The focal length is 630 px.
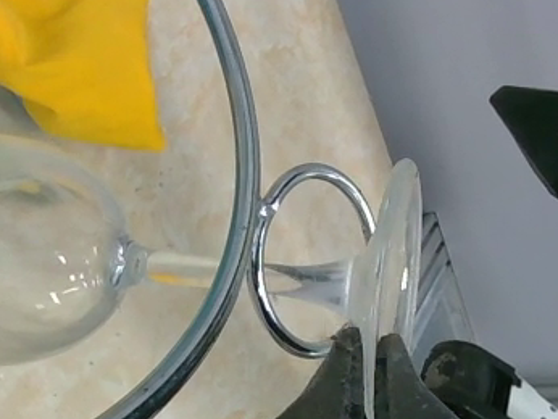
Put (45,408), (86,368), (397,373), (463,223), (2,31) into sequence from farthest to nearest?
(463,223) → (86,368) → (45,408) → (2,31) → (397,373)

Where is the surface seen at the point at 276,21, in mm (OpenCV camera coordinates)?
(0, -165, 579)

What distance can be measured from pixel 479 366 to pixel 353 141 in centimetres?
27.4

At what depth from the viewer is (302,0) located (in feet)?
2.04

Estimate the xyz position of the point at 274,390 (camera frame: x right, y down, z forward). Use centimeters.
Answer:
(-0.3, 14.6, 50.3)

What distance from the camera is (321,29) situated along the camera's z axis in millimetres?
642

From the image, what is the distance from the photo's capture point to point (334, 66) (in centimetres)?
65.3

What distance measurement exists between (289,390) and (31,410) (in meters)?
0.23

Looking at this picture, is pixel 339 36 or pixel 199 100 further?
pixel 339 36

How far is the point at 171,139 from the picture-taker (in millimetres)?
454

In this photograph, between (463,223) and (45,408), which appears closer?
(45,408)

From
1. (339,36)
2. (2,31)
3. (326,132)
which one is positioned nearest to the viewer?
(2,31)

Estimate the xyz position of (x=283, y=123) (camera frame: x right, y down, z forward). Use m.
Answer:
(0.005, -0.074, 0.565)

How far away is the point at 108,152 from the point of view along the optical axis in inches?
16.09

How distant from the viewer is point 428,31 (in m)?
0.71

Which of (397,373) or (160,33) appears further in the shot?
(160,33)

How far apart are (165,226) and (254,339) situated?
0.389 feet

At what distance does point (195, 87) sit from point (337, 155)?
0.20 metres

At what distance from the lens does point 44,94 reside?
1.055 ft

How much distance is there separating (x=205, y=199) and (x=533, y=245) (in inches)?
18.55

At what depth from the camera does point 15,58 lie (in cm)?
30.8

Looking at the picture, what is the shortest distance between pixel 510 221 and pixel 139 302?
0.52 m

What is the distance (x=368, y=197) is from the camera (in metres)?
0.68
